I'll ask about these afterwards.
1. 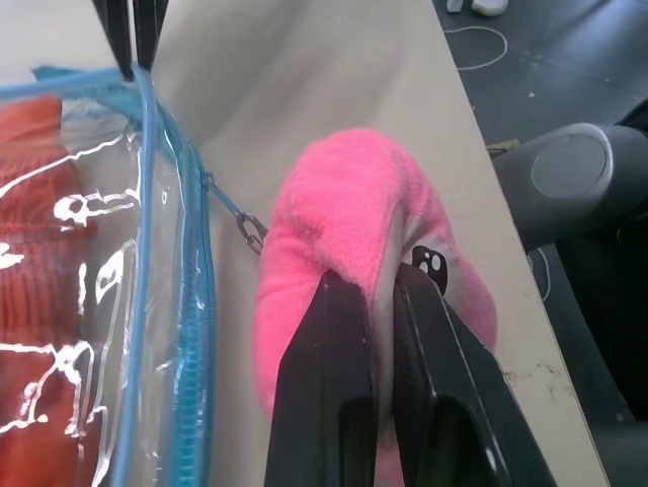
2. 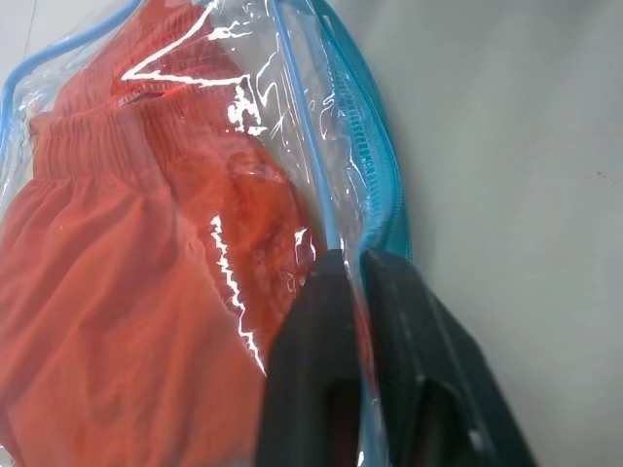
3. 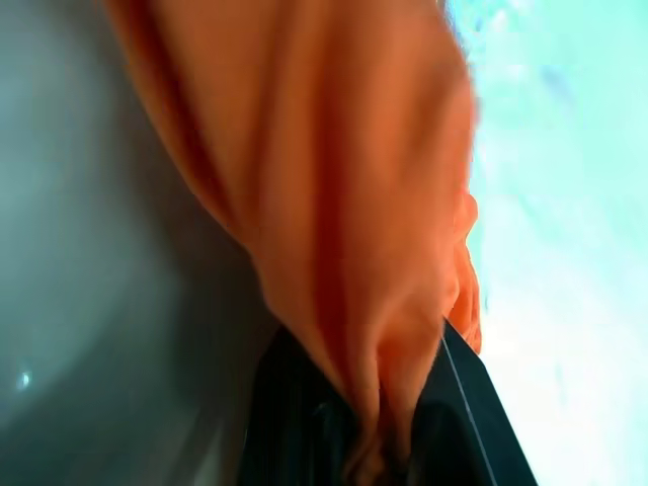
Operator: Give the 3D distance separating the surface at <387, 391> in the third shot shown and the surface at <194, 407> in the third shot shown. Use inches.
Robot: 1.5 inches.
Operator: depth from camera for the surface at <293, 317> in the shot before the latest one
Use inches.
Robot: 2.7 inches.
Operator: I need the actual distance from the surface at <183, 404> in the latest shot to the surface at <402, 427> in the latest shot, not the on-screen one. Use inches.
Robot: 1.6 inches.
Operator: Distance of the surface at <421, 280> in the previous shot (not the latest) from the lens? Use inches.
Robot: 3.0 inches.
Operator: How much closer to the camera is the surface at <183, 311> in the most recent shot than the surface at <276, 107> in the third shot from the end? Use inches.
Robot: 5.5 inches.
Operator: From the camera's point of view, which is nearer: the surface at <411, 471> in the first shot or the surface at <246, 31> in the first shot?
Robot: The surface at <411, 471> in the first shot.
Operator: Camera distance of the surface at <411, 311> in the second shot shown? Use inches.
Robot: 2.6 inches.
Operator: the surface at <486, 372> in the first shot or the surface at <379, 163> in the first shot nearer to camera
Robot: The surface at <486, 372> in the first shot.
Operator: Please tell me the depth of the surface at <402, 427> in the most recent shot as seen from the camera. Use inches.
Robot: 2.4 inches.
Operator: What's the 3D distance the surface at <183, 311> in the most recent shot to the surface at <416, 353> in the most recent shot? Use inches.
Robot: 1.7 inches.
